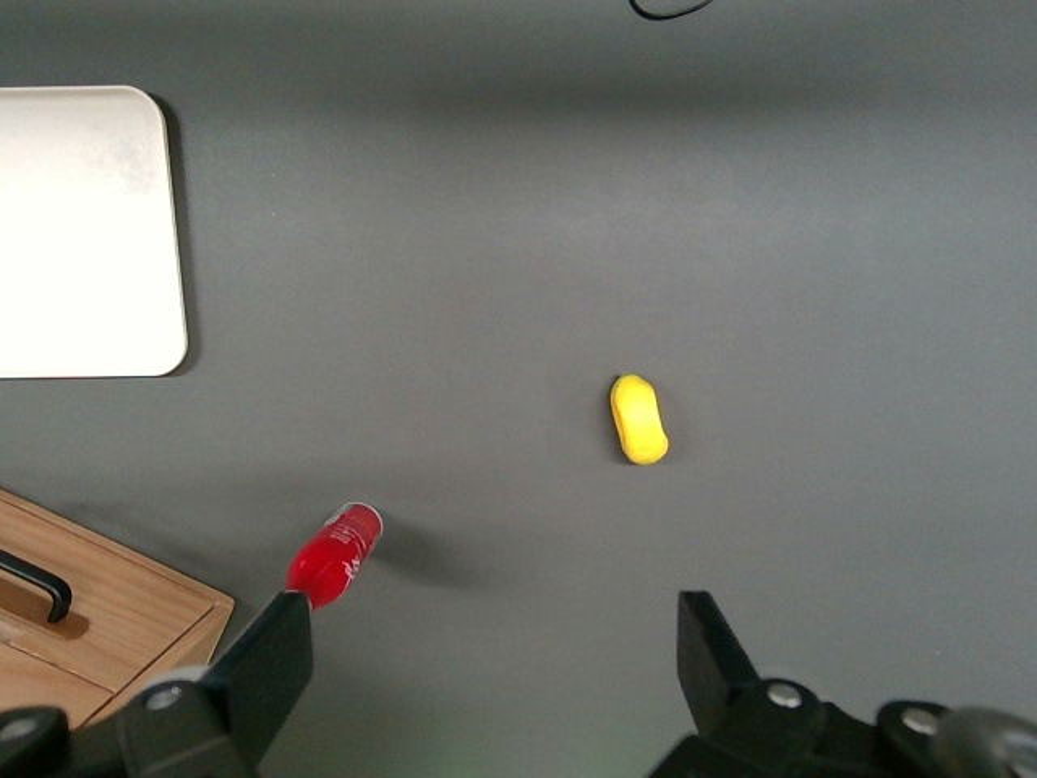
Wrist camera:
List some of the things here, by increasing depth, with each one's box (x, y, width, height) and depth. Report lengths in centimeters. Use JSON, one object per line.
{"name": "red bottle", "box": [285, 502, 97, 107], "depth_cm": 50.3}
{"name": "wooden drawer box", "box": [0, 491, 233, 235], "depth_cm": 55.9}
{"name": "yellow toy", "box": [611, 374, 58, 91], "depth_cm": 57.0}
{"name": "white tray", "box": [0, 86, 186, 292], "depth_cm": 60.1}

